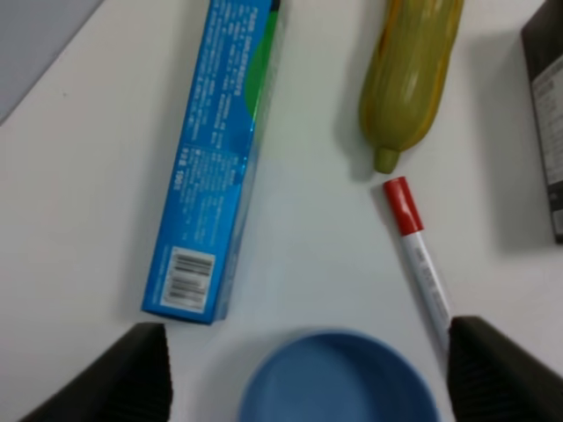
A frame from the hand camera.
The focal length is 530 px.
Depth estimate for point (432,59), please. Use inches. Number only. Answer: 13.1
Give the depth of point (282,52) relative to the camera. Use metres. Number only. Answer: 0.382
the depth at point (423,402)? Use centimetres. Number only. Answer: 30.8
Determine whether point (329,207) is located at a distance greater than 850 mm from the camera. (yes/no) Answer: no
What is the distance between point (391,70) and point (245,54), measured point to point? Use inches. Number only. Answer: 3.6
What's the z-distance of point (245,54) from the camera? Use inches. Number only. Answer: 12.6
